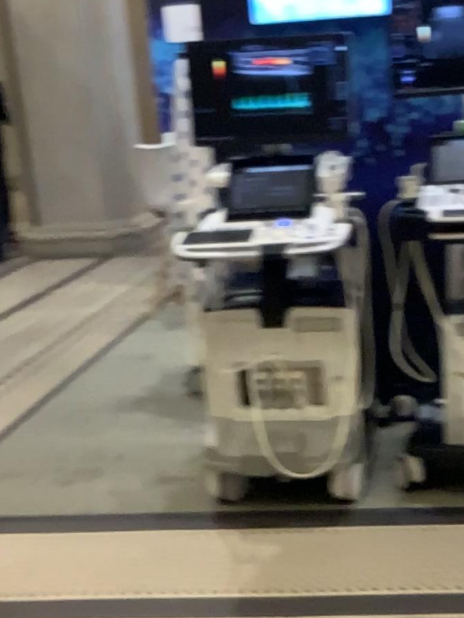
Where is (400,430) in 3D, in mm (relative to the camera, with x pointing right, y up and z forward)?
(588, -423, 3858)

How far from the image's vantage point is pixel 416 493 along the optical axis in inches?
148

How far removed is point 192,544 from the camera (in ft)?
11.8

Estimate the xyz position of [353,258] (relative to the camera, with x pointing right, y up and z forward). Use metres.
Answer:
(0.44, 0.18, 4.08)

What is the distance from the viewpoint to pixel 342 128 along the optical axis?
12.6 ft

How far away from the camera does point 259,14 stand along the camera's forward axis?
4295mm

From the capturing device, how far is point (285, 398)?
12.9 feet

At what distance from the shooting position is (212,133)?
390 cm

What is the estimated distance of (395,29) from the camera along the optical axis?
4.09 m

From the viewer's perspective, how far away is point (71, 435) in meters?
4.72

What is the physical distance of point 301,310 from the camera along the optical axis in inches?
153
